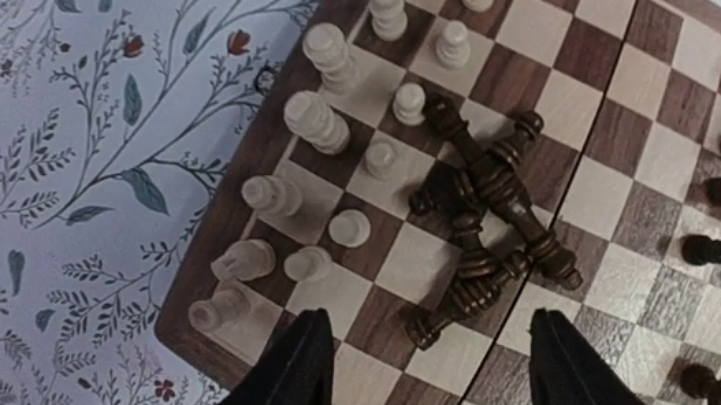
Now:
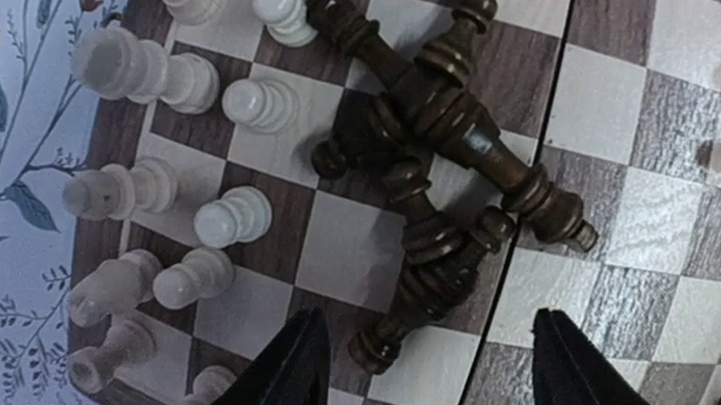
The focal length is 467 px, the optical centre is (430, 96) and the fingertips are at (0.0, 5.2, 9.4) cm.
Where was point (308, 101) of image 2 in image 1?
[410, 163]
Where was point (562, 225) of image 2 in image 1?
[560, 268]
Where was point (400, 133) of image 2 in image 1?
[471, 194]
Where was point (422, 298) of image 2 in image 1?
[465, 300]
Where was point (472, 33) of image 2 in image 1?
[525, 140]
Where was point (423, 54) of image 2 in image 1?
[493, 147]
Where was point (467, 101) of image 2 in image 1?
[515, 182]
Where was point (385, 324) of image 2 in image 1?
[435, 316]
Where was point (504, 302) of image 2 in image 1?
[513, 317]
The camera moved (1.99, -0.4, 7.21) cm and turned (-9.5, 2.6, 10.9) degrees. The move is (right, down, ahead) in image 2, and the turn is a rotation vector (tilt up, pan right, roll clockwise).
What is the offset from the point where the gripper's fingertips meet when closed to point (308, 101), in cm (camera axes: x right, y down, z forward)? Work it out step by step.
Match in image 1: (410, 163)
Lens distortion: small
With the camera's turn undone = (410, 163) rotated by (9.5, -2.6, -10.9) degrees = (395, 90)
Shift in x = 395 - 308 = 87 px
Pixels from centre = 395 - 430 = -35 px
Depth = (focal length * move right - pixels from centre * move ahead) / shift = (467 * 1.99 - (-35) * 7.21) / 87 = (929.33 - (-252.35)) / 87 = 1181.68 / 87 = 13.6 cm
Right of the camera = (x - centre x) * depth / focal length = (308 - 430) * 13.6 / 467 = -3.6 cm
Down from the camera = (y - centre y) * depth / focal length = (101 - 96) * 13.6 / 467 = 0.1 cm
From the fingertips = (right, down, depth) - fingertips = (-3.6, 0.1, 13.6) - (0.0, 5.2, 9.4) = (-3.6, -5.1, 4.2) cm
Between the fingers? no
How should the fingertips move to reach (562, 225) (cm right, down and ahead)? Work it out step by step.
Match in image 1: (560, 268)
Lens distortion: too large to triangulate
Depth by eye: about 11.4 cm
Right of the camera: about 3.4 cm
Down from the camera: about 3.3 cm
From the fingertips = (right, down, depth) - fingertips = (3.4, 3.3, 11.4) - (0.0, 5.2, 9.4) = (3.4, -1.9, 2.0) cm
Between the fingers? no
